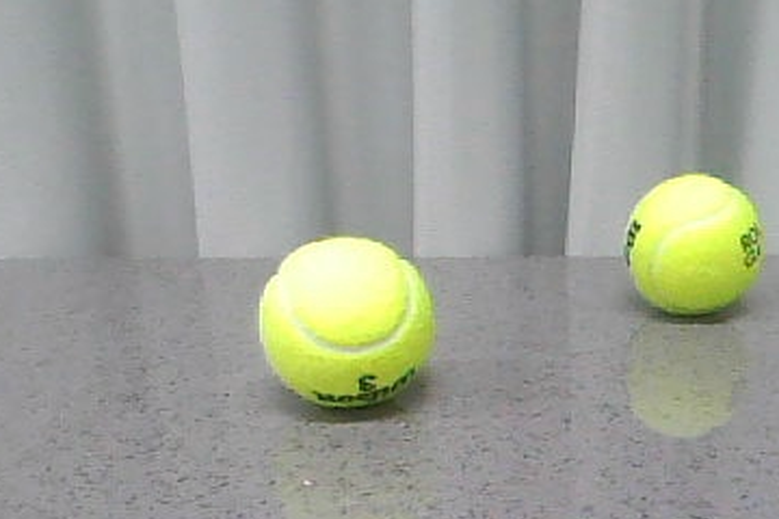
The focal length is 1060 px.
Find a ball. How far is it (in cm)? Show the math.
Pixel: (347, 316)
Edge pixels: (258, 323), (433, 323)
Size in pixels = 433 - 258 = 175 px
Physical size ~ 6.9 cm
Depth = focal length * physical size / size in pixels = 1060 * 6.9 / 175 = 41.8 cm
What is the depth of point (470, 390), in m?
0.46
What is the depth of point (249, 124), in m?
0.64
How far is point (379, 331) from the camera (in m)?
0.41
